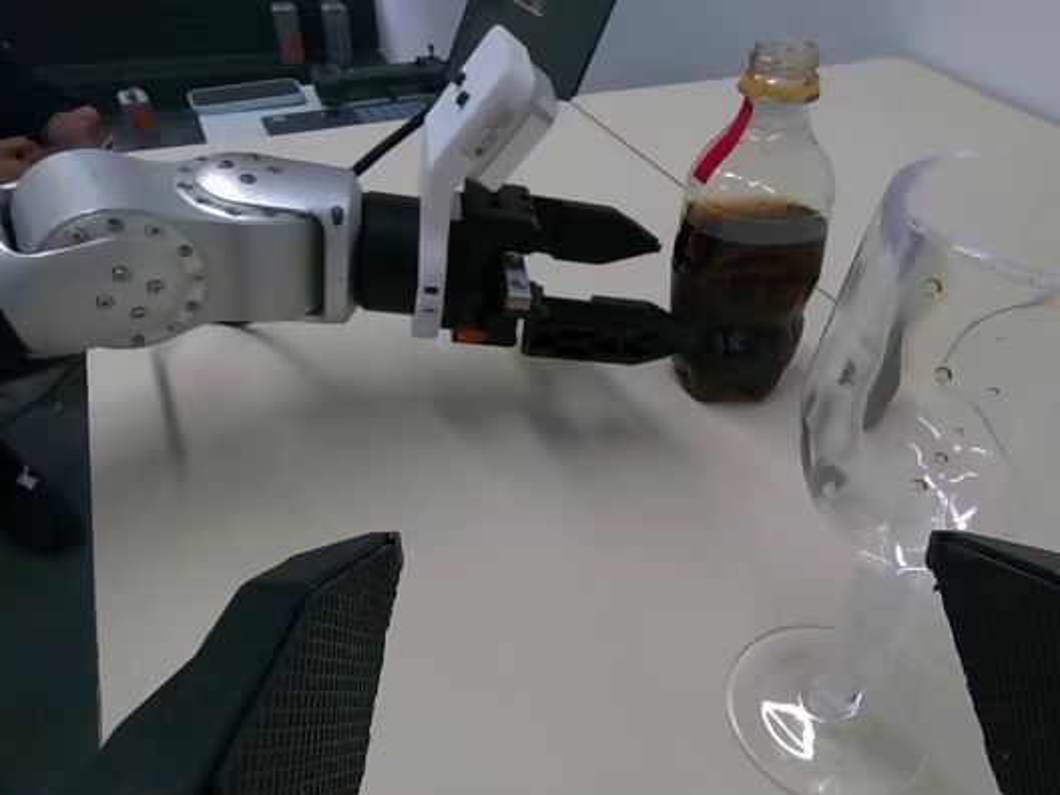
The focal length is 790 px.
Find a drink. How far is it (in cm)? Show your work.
Pixel: (747, 255)
Edge pixels: (672, 296), (804, 305)
Apparent span = sqrt((804 - 672)^2 + (305 - 296)^2) = 132 px
Physical span: about 5.9 cm
Depth = focal length * physical span / apparent span = 790 * 5.9 / 132 = 35.3 cm
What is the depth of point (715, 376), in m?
0.378
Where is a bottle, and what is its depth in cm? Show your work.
Pixel: (761, 185)
Edge pixels: (716, 397), (795, 42)
Apparent span = sqrt((795 - 716)^2 + (397 - 42)^2) = 364 px
Physical span: about 15.4 cm
Depth = focal length * physical span / apparent span = 790 * 15.4 / 364 = 33.4 cm
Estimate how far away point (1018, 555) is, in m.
0.088
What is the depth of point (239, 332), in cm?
41.4
